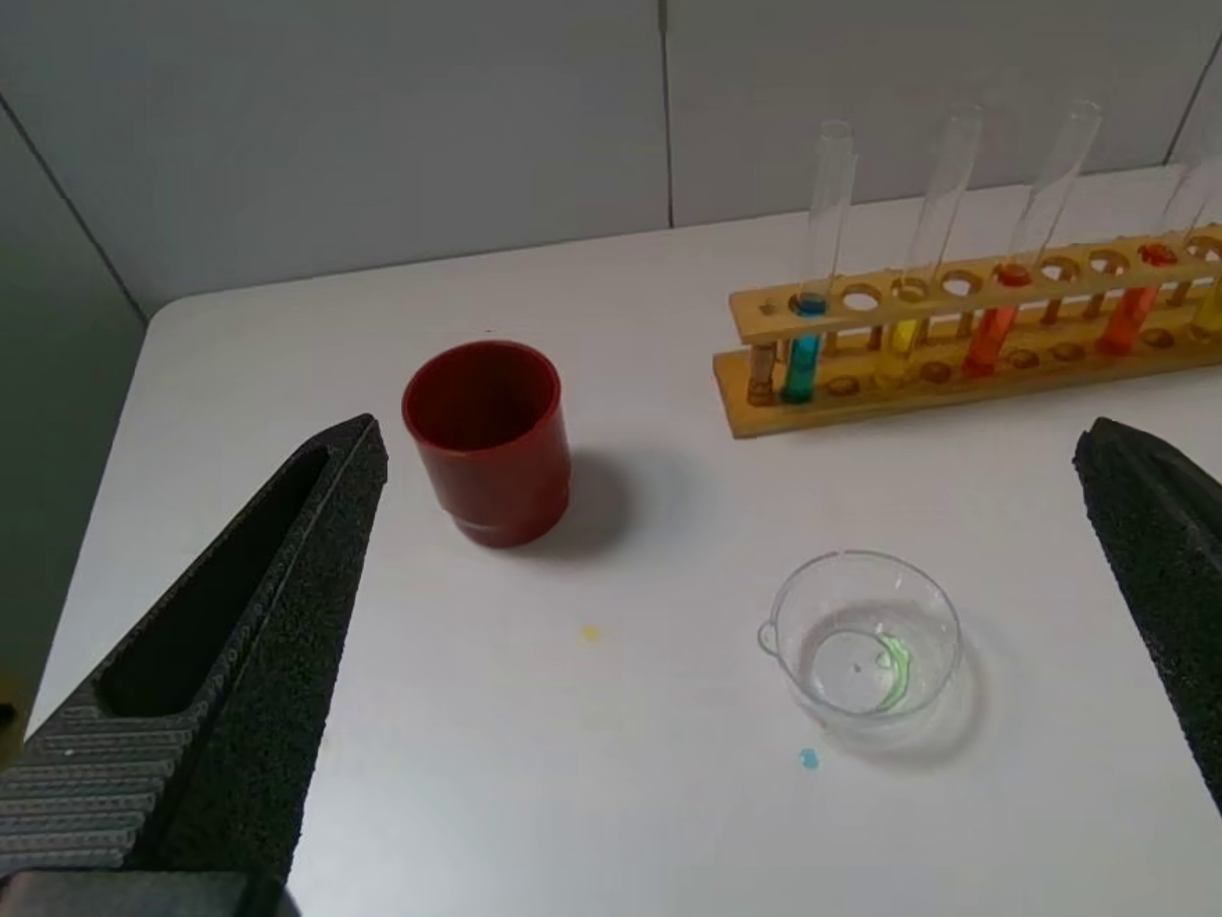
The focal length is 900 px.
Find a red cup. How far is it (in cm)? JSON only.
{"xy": [485, 391], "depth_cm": 50.2}
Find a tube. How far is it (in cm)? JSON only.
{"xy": [800, 384], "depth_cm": 53.7}
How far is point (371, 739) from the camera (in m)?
0.437
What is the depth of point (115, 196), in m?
0.599
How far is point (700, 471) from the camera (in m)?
0.530
